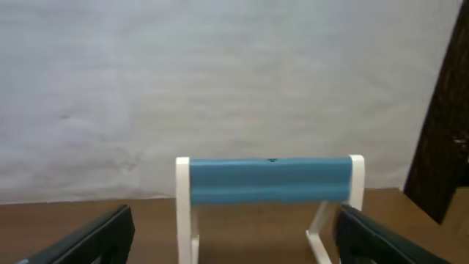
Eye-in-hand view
> Estimate depth: the blue cloth. A rough figure will do.
376 mm
> Please, the length of the blue cloth? A rough figure will do.
254 mm
> What width must the gripper clear to close on the blue cloth? A rough figure will do.
69 mm
